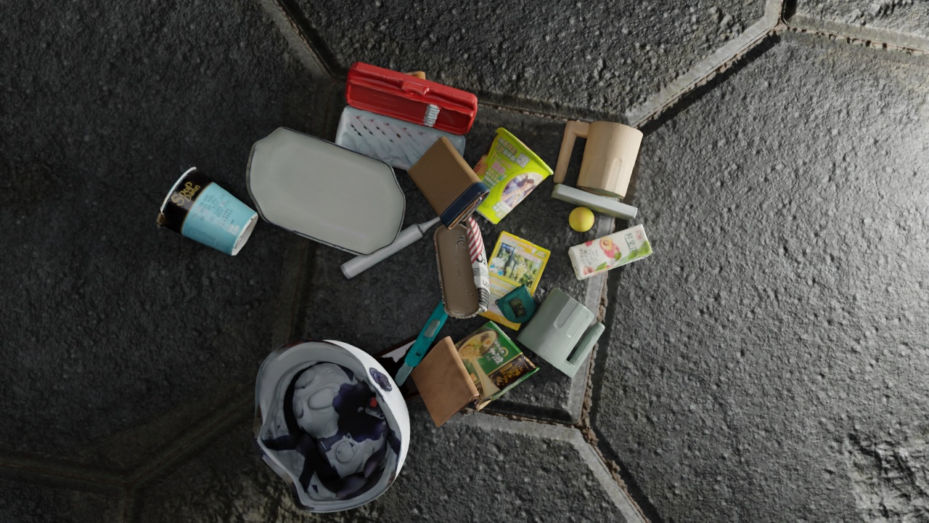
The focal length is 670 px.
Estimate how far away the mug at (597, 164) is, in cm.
106.0
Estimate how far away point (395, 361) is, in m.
1.070
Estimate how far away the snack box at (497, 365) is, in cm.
104.1
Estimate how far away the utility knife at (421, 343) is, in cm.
104.9
